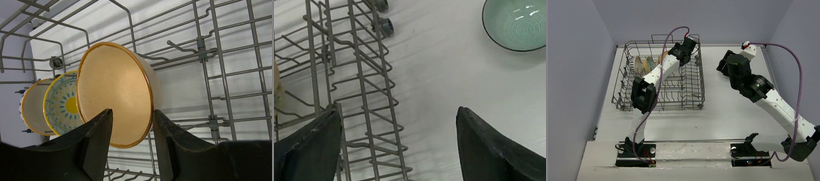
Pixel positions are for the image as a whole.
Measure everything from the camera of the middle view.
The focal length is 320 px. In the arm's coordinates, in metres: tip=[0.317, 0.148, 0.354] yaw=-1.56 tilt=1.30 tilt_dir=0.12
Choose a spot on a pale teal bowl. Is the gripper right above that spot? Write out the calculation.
Pale teal bowl: at (526, 14)
Spot straight below the gripper: (495, 177)
Gap right in the picture ~ 0.073 m
Gap up in the picture ~ 0.225 m
Picture right, in the arm's axes = (cos(yaw), sin(yaw)) = (cos(-1.56), sin(-1.56)) = (0.011, -1.000)
Picture up, in the arm's axes = (-sin(yaw), cos(yaw)) = (1.000, 0.011)
Move = gap right * picture right + gap up * picture up = 0.073 * (0.011, -1.000) + 0.225 * (1.000, 0.011) = (0.226, -0.071) m
Target = tip + move = (0.317, 0.148) + (0.226, -0.071) = (0.543, 0.077) m
Length of the move = sqrt(0.226**2 + (-0.071)**2) = 0.237 m
Lined up (within 0.02 m)? 0.237 >= 0.02, so no
